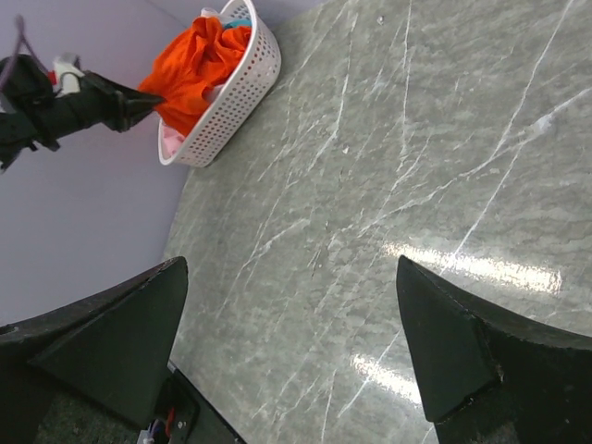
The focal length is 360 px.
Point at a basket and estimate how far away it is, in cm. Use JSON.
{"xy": [240, 87], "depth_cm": 64.3}
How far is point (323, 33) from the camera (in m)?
0.612
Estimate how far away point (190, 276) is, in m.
0.723
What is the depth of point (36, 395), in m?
0.066
